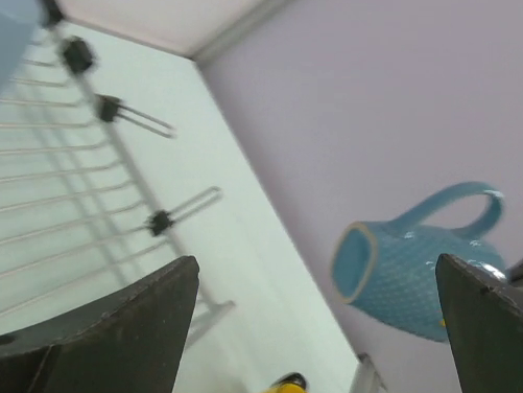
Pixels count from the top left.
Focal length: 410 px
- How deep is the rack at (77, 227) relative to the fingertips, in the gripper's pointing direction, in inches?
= 6.5
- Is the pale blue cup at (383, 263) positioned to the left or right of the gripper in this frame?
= right
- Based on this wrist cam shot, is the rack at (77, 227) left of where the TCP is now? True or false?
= True.
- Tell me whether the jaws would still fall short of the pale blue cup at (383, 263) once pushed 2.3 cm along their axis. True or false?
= True.
